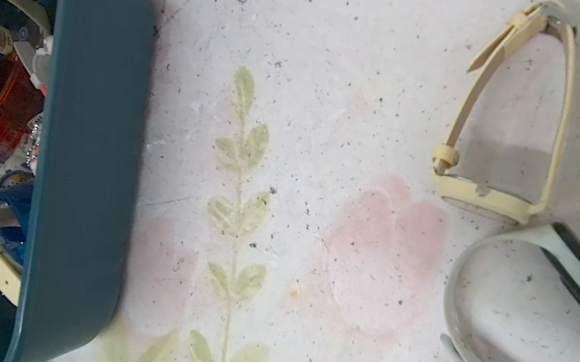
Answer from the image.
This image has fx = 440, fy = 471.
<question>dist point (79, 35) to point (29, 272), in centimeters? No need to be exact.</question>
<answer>11 cm</answer>
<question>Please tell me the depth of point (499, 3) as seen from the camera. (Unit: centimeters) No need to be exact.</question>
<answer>17 cm</answer>
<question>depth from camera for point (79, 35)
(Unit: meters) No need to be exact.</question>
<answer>0.22 m</answer>
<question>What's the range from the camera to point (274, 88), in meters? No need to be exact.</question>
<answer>0.23 m</answer>
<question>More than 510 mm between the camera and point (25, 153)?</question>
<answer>Nope</answer>
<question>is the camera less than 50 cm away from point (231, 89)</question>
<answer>Yep</answer>
